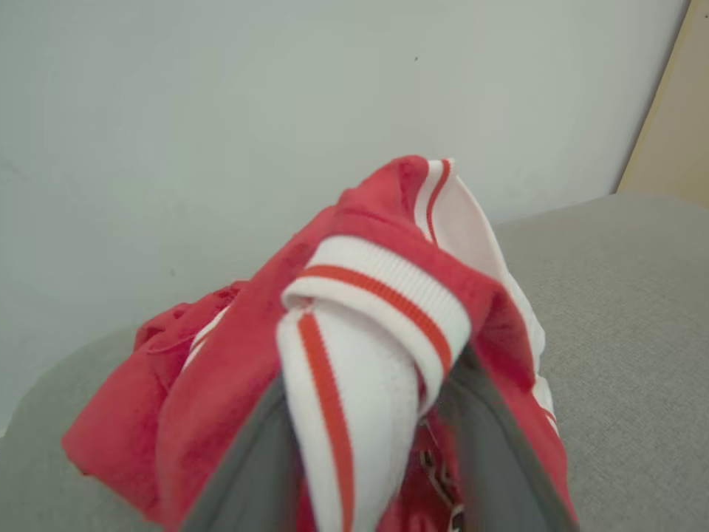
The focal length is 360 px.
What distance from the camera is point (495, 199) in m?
0.780

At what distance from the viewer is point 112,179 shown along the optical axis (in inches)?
17.95

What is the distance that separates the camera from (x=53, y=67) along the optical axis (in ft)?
1.280

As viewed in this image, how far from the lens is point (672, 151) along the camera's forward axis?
826 millimetres

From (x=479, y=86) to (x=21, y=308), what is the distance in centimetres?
74.2

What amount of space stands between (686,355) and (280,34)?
0.533 m

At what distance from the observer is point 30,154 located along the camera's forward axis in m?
0.411

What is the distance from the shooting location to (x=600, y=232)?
16.43 inches

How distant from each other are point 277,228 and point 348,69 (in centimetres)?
24.7

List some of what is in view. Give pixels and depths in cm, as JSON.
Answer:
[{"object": "seat", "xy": [693, 333], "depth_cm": 24.8}]

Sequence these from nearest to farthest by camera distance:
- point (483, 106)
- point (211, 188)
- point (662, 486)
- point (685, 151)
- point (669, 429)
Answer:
1. point (662, 486)
2. point (669, 429)
3. point (211, 188)
4. point (483, 106)
5. point (685, 151)

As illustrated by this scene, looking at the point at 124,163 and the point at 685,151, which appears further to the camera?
the point at 685,151

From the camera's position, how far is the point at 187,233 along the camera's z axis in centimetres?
52.2

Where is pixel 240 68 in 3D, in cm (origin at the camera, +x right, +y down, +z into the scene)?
(-13.7, -23.7, 46.6)

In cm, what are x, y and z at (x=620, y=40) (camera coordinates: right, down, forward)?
(56.5, -48.6, 73.7)

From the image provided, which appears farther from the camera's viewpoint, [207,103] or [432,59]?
[432,59]

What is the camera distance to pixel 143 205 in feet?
1.585

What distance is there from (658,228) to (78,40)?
68.4cm
